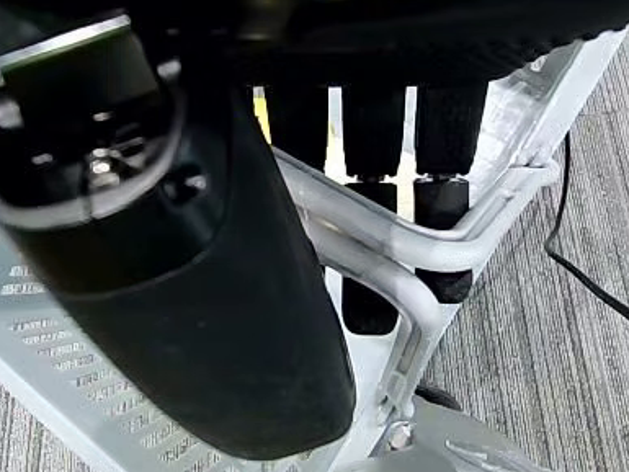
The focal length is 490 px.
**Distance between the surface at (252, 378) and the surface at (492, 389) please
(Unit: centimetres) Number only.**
56.8

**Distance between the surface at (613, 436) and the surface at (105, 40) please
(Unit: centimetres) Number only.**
65.2

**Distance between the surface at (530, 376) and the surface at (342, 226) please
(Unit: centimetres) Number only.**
54.7

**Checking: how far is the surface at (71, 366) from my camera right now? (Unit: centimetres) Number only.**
34.7

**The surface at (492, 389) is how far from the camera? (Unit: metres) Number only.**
0.572

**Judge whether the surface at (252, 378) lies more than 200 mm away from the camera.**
no

